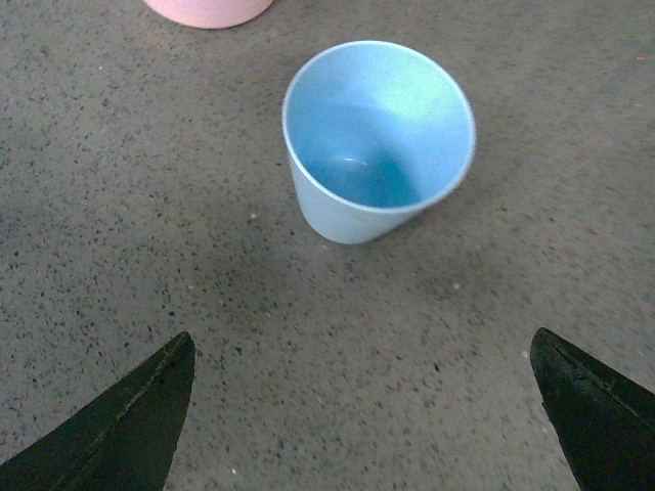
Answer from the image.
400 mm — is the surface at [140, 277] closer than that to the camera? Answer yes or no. Yes
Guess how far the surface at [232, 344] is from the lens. 207 mm
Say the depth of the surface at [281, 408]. 201 mm
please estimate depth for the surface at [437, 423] 209 mm
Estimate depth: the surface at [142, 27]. 256 mm
